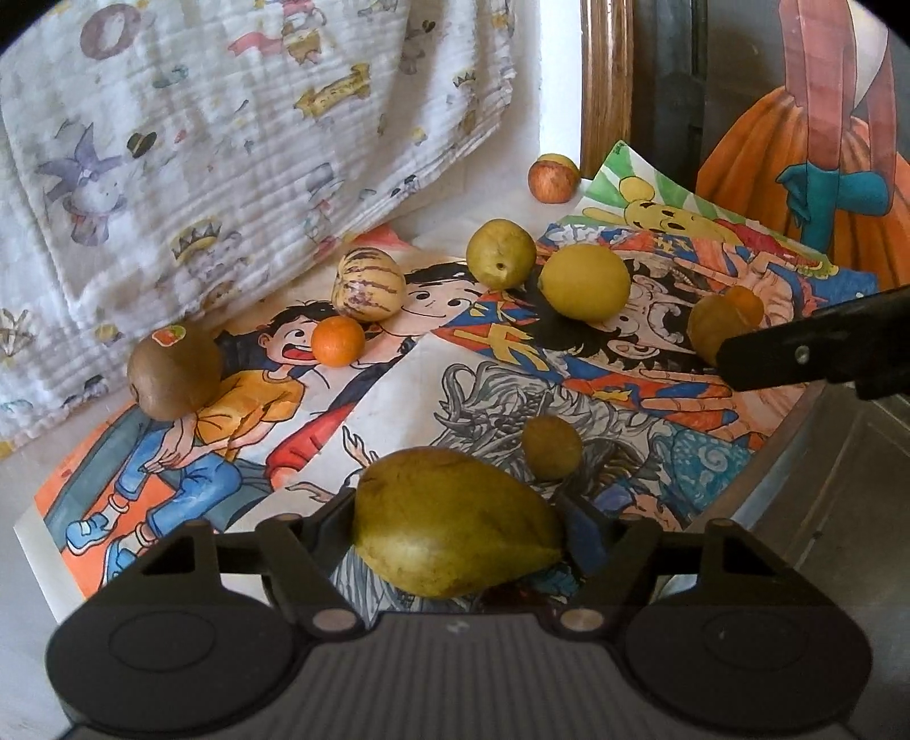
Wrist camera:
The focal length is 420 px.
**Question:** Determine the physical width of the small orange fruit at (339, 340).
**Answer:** 3.3 centimetres.

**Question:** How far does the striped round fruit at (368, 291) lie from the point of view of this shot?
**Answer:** 26.6 centimetres.

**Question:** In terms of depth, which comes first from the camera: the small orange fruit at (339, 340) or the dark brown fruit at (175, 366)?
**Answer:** The dark brown fruit.

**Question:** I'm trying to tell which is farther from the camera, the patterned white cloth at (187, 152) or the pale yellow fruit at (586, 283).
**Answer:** The pale yellow fruit.

